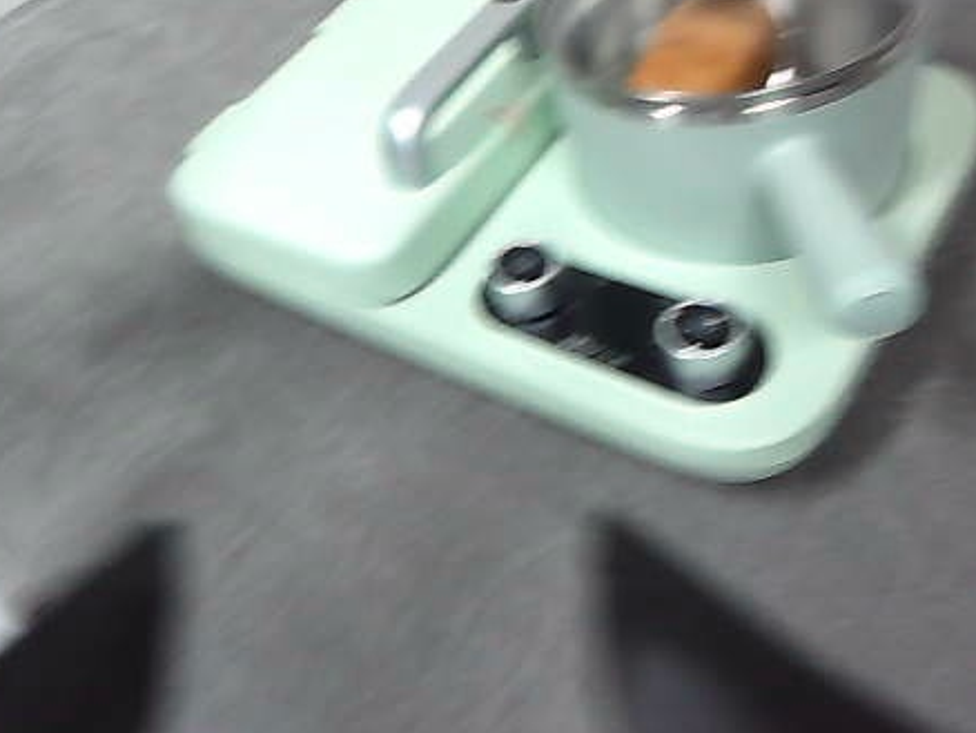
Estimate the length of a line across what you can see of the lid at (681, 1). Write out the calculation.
Real size ≈ 15.3 cm
Edges: (544, 1), (923, 1)
Apparent size = 923 − 544 = 379 px
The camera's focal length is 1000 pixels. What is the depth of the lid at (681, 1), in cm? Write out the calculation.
Distance = focal length × real size ÷ apparent size = 1000 × 15.3 ÷ 379 = 40.4 cm
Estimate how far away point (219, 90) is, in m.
0.766
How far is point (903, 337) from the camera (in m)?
0.461
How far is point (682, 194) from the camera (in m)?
0.425
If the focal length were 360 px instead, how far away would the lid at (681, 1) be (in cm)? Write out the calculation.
Distance = focal length × real size ÷ apparent size = 360 × 15.3 ÷ 379 = 14.5 cm
